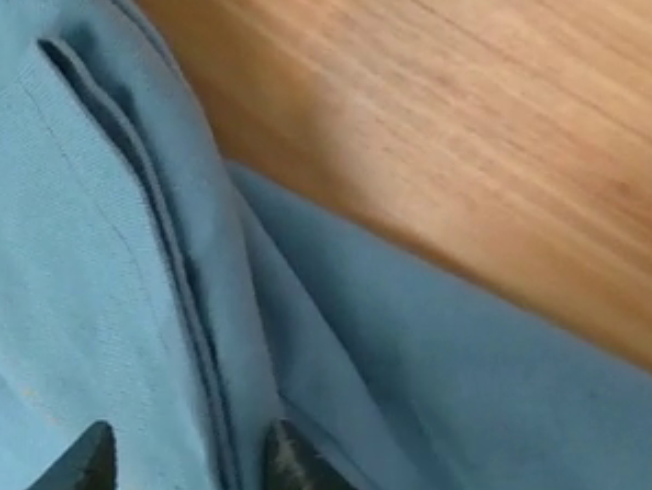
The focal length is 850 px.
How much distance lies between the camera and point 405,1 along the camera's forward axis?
148 mm

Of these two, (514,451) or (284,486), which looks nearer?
(284,486)

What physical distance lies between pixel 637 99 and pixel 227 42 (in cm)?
7.3

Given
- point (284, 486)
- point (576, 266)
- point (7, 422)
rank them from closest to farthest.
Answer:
point (284, 486), point (576, 266), point (7, 422)

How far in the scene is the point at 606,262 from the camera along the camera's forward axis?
0.144 meters

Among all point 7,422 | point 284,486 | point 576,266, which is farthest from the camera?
point 7,422

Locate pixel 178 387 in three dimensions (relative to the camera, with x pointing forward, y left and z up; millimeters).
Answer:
(155, 27, -27)

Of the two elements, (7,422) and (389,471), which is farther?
(7,422)

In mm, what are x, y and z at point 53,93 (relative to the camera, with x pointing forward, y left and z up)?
(154, 50, 28)

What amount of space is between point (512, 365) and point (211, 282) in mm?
54

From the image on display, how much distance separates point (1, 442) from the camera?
217 millimetres

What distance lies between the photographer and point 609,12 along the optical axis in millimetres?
135

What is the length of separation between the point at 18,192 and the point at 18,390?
5.3 cm

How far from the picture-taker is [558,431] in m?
0.150

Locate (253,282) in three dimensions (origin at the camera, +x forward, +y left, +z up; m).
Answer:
(0.160, 0.014, -0.007)

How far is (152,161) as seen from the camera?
0.150m

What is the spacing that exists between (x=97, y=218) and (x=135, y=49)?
0.104 ft

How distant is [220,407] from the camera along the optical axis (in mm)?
153

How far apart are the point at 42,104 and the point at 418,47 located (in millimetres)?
69

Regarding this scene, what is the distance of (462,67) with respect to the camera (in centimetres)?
14.6

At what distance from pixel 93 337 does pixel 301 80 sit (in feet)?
0.213

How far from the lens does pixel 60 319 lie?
0.565 feet

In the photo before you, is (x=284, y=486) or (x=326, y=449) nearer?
(x=284, y=486)
